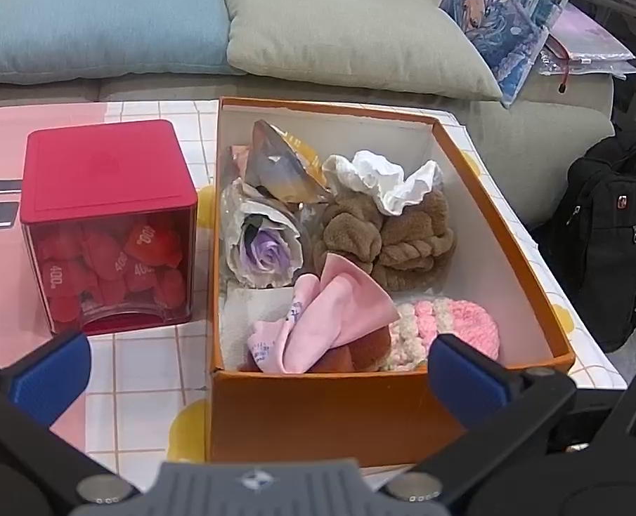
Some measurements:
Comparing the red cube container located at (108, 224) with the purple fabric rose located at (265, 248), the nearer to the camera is the red cube container.
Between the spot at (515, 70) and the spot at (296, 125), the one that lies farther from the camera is the spot at (515, 70).
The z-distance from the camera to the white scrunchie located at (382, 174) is 0.39 m.
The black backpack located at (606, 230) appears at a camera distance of 0.88 m.
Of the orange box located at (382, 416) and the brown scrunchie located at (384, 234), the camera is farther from the brown scrunchie.
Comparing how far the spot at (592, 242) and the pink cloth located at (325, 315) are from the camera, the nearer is the pink cloth located at (325, 315).
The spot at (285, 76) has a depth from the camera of 0.72 m.
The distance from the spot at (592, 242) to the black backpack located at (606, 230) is 0.04 m.
